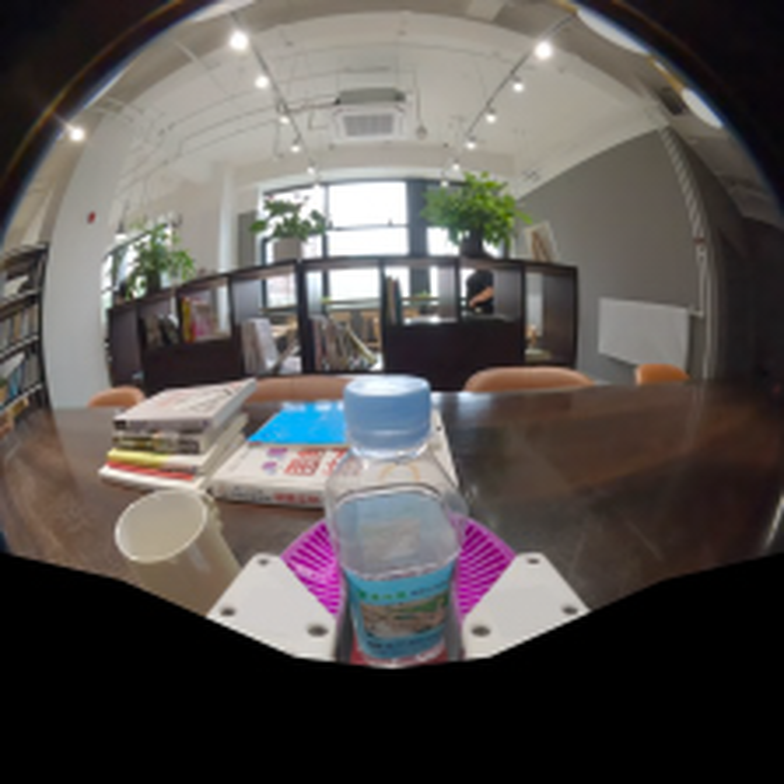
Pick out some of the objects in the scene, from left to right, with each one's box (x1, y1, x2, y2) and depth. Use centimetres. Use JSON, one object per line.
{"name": "book", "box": [108, 416, 245, 472], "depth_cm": 31.9}
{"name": "dark wooden bookshelf", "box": [108, 256, 578, 396], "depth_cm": 146.6}
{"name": "book", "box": [112, 413, 248, 455], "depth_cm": 33.6}
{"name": "book", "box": [116, 378, 256, 434], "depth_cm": 39.3}
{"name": "white paper cup", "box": [116, 490, 242, 616], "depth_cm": 16.9}
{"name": "green potted plant", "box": [126, 224, 196, 294], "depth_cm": 127.0}
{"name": "book", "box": [210, 413, 458, 508], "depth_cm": 31.6}
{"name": "blue book", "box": [248, 402, 346, 448], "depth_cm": 44.0}
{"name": "green potted plant", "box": [248, 196, 329, 262], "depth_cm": 147.2}
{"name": "orange chair", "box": [248, 374, 354, 402], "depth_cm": 71.1}
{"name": "green potted plant", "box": [424, 172, 532, 259], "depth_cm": 138.1}
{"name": "orange chair", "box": [466, 368, 595, 392], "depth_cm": 72.2}

